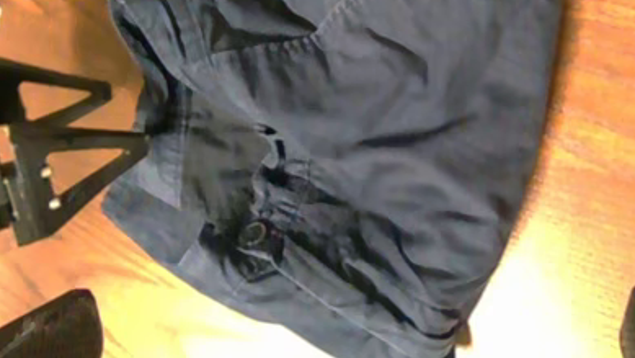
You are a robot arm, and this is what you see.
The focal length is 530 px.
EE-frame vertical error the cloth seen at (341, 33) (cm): up: 0.5
